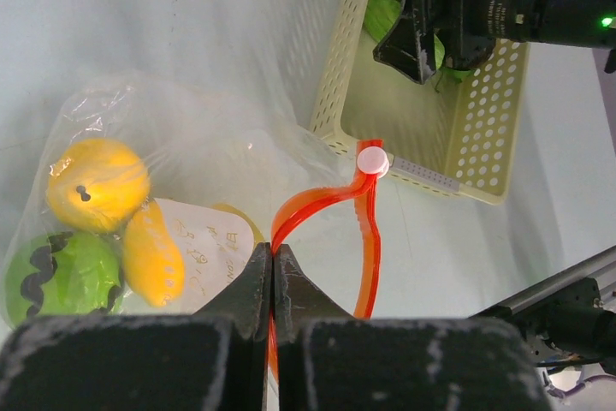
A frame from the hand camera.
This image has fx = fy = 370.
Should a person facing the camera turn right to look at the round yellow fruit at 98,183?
Yes.

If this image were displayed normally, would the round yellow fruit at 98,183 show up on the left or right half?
Left.

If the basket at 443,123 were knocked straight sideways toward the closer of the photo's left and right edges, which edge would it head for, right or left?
Right.

